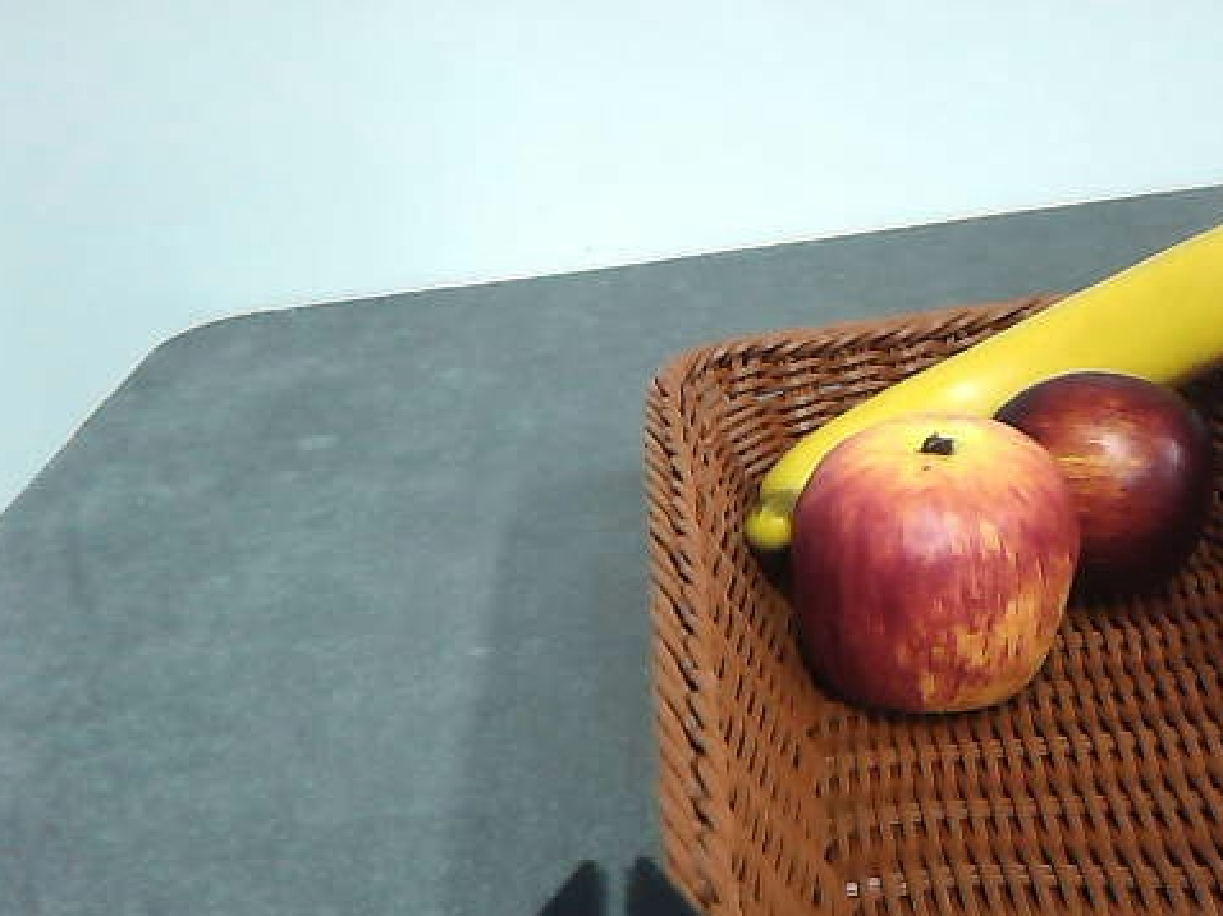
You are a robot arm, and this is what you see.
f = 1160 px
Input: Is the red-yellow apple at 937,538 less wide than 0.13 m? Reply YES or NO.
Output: YES
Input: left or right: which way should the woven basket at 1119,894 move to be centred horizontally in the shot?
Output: left
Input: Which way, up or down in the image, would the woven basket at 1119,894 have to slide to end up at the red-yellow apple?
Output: up
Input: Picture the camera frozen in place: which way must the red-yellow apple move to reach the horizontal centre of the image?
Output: left
